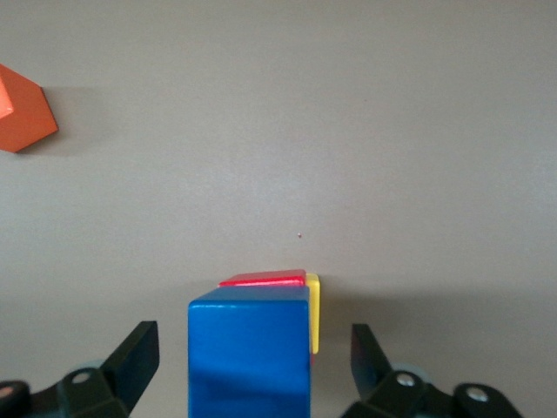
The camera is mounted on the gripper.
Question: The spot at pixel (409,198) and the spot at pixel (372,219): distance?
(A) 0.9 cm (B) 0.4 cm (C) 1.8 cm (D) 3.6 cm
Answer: D

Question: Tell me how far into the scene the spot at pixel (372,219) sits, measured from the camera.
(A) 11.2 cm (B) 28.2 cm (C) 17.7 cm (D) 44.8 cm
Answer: B

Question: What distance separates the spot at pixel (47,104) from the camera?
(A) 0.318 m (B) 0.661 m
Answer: A

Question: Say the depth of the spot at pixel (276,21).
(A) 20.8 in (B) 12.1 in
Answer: B

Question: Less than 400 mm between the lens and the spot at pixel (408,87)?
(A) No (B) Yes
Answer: B

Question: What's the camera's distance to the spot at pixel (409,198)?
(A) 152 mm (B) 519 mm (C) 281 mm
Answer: C

